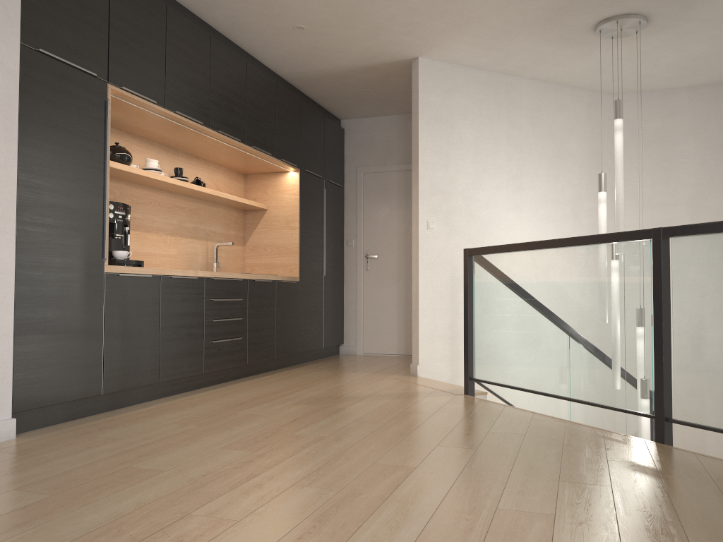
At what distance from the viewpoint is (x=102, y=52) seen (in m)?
3.55

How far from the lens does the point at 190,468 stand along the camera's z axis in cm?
247

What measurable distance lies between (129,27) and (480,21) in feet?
8.06

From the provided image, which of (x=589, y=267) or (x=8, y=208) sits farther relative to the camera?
(x=589, y=267)

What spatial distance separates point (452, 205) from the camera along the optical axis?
542 centimetres

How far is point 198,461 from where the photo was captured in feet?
8.43

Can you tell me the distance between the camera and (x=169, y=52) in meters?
4.14

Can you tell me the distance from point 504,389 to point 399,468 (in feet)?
6.97

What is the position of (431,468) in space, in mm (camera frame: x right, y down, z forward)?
(277, 780, 2465)

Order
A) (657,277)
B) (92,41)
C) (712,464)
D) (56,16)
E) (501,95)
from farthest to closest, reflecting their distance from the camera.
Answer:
(501,95) → (92,41) → (56,16) → (657,277) → (712,464)

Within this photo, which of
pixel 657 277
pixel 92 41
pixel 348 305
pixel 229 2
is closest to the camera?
pixel 657 277

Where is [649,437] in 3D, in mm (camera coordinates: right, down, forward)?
(2031, 1178, 4419)

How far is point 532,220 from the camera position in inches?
228

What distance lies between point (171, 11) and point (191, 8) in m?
0.28

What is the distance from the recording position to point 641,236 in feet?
9.89

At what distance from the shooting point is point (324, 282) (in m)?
6.62

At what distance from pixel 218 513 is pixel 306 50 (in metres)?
4.13

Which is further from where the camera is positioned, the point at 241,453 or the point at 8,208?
the point at 8,208

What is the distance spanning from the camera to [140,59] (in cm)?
386

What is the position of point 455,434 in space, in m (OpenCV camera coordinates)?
(0.46, 0.80, 3.07)

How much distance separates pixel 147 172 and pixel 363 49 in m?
2.03

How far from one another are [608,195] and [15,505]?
5722 millimetres

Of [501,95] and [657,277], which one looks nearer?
[657,277]
